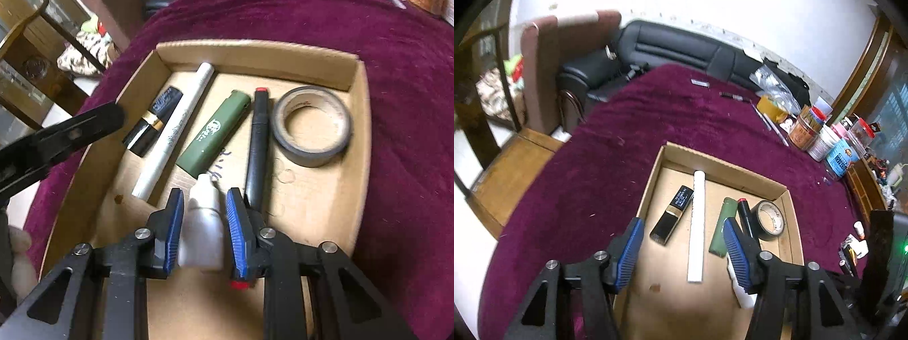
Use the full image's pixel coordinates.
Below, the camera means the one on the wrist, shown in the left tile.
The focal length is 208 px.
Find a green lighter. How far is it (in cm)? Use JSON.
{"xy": [214, 135], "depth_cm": 15.4}
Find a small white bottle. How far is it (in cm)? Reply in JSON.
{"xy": [202, 222], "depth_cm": 11.7}
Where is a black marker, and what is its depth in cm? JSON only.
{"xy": [257, 145], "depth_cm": 13.7}
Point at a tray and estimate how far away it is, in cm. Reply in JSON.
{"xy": [258, 53], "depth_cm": 16.0}
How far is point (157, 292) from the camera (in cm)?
12.3
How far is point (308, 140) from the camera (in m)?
0.137
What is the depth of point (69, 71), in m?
1.886
